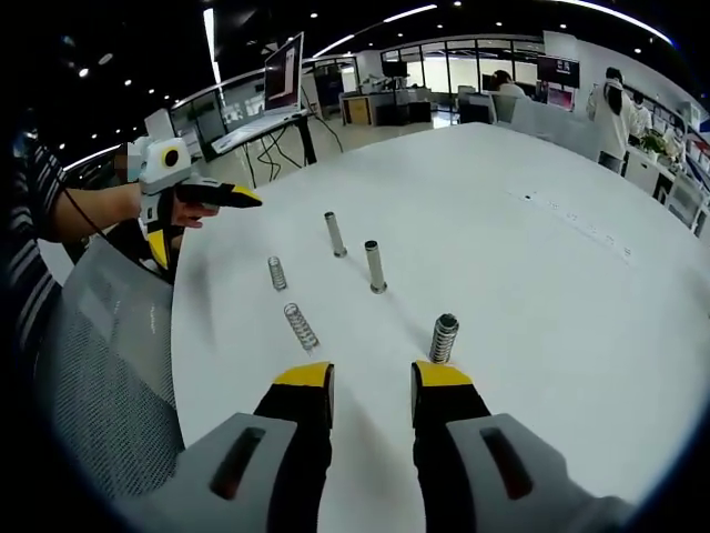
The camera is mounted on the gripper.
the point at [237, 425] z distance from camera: 2 inches
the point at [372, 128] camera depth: 167 inches
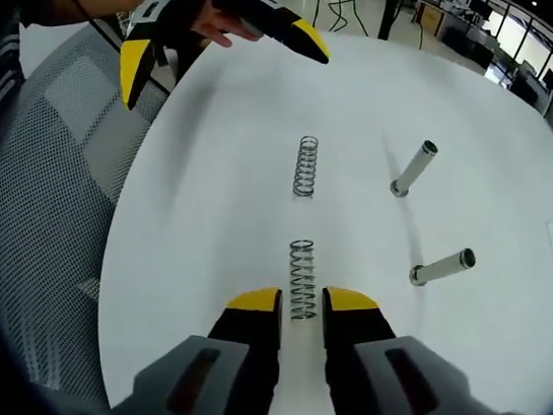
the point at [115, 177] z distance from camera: 7 inches
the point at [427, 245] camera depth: 5 inches
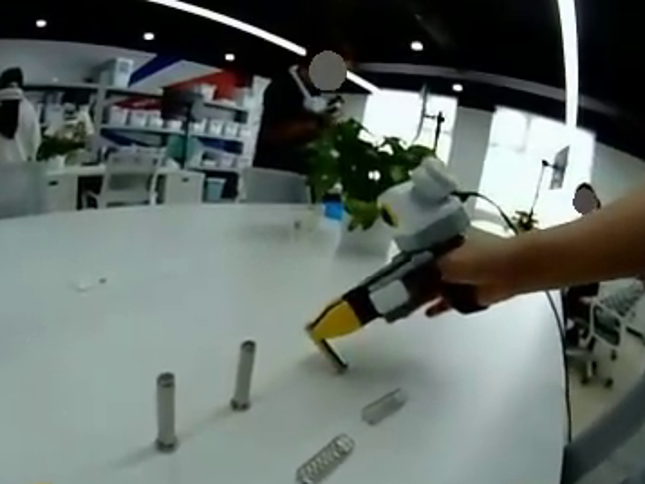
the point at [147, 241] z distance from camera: 29 inches
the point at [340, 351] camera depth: 16 inches
